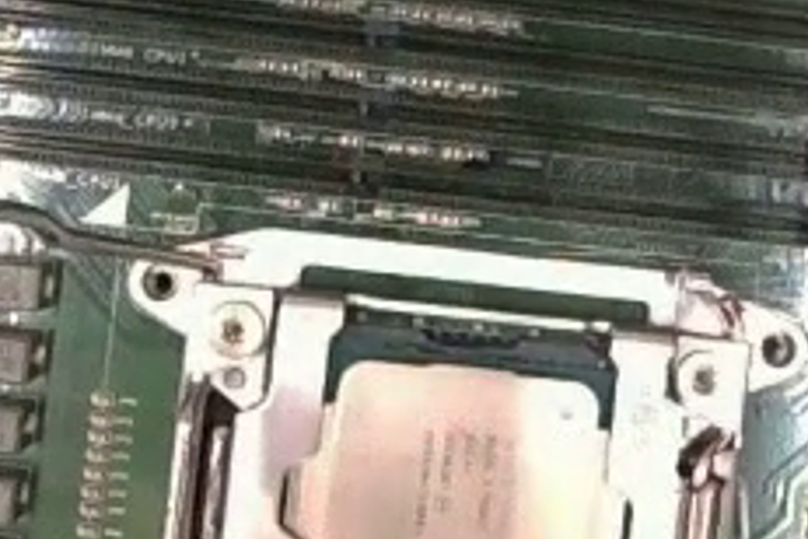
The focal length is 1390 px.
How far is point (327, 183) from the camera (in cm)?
20.9
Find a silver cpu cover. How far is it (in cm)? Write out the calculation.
Position in the image: (330, 477)
Edges: (171, 481), (734, 512)
Span in the image = sqrt((734 - 171)^2 + (512 - 481)^2) = 564 px
Physical span ≈ 8.3 cm
Depth = focal length * physical span / span in the image = 1390 * 8.3 / 564 = 20.5 cm
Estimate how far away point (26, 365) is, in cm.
20.1
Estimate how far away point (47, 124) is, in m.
0.207
